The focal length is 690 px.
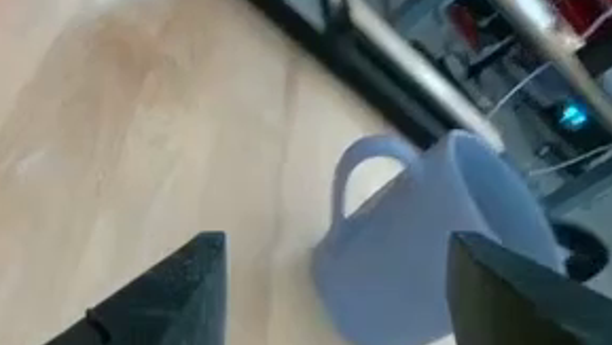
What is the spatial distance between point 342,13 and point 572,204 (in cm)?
278.2

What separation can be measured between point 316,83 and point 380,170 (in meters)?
0.077

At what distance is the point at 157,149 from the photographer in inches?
12.64

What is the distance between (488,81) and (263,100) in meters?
3.588

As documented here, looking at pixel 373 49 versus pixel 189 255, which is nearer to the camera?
pixel 189 255

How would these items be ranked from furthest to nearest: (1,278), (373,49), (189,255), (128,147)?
(373,49) → (128,147) → (1,278) → (189,255)

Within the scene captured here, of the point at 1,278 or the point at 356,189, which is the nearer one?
the point at 1,278

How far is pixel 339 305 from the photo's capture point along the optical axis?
34.4 cm

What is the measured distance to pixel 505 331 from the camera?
0.087 meters

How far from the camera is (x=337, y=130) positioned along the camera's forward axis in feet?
1.571

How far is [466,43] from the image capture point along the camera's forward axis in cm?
397.6

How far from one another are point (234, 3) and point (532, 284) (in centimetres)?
41.1

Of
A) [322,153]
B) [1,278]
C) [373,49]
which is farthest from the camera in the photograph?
[373,49]

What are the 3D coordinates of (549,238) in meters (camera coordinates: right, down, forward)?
(0.120, 0.032, 0.349)

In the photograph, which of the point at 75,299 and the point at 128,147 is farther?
the point at 128,147

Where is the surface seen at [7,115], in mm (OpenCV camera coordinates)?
(-118, -23, 263)

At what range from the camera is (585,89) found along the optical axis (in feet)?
7.675

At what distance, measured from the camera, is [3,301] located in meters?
0.219

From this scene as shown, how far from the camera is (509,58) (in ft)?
12.677

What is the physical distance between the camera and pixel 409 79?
59.4cm

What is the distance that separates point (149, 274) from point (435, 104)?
1.829ft

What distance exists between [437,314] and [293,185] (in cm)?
11.5

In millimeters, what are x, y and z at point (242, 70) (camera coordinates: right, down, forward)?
(-40, -64, 426)
